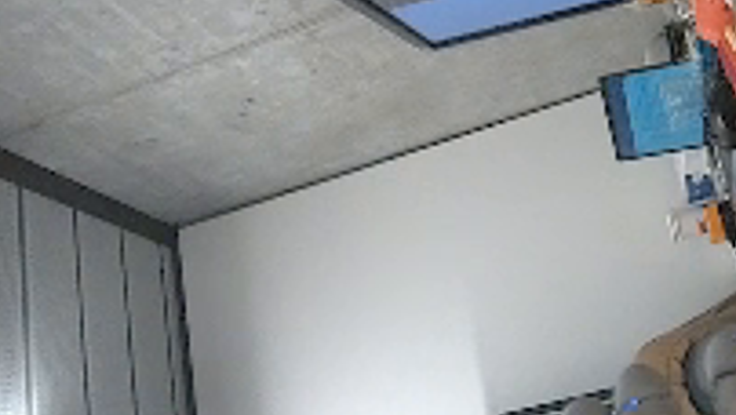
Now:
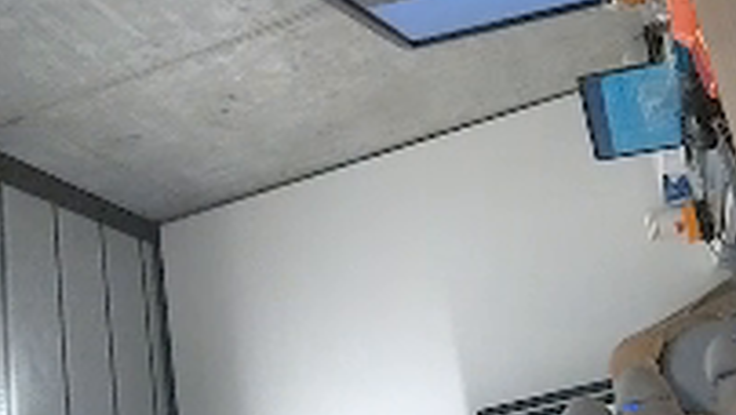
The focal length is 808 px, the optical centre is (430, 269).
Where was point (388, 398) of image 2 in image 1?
[408, 402]
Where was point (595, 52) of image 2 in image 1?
[616, 52]
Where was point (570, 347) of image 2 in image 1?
[593, 350]
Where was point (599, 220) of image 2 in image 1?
[620, 221]
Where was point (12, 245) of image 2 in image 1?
[32, 251]
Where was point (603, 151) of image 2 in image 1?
[625, 151]
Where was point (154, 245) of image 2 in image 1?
[173, 249]
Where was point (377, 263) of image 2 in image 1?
[395, 266]
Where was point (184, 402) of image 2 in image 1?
[203, 405]
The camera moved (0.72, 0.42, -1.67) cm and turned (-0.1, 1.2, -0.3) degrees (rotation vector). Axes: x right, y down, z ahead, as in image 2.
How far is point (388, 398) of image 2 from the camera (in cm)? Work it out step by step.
Same point in image 1: (408, 402)
Lens distortion: small, but non-square pixels can throw off triangulation
Estimated depth ≈ 233.5 cm
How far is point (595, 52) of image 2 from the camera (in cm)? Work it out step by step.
Same point in image 1: (616, 52)
Lens distortion: small, but non-square pixels can throw off triangulation
Estimated depth ≈ 223.1 cm
